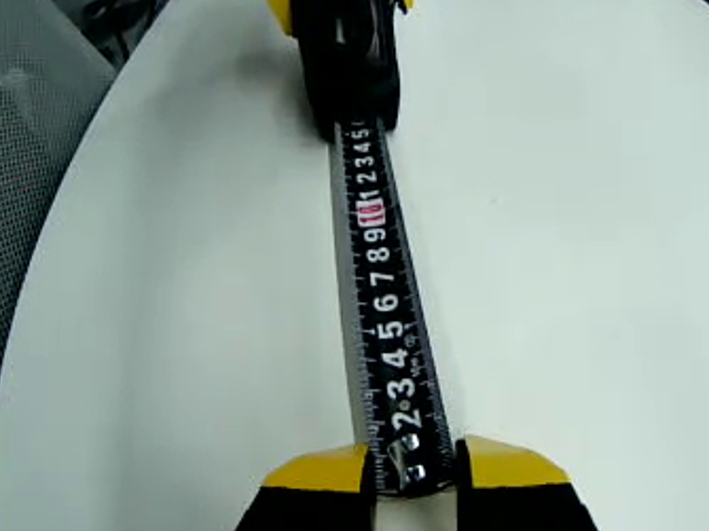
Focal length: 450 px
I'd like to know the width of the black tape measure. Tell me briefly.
Probably around 2.5 centimetres.
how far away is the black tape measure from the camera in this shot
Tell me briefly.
The depth is 13.4 centimetres.
